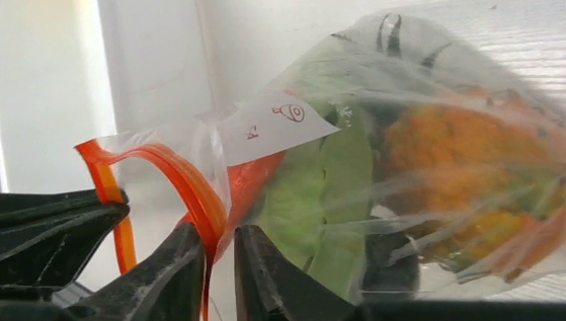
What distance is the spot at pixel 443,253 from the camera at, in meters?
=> about 0.307 m
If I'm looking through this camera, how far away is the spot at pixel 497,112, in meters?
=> about 0.293 m
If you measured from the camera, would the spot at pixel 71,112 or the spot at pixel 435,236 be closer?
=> the spot at pixel 435,236
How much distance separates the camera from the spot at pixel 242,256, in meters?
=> about 0.116 m
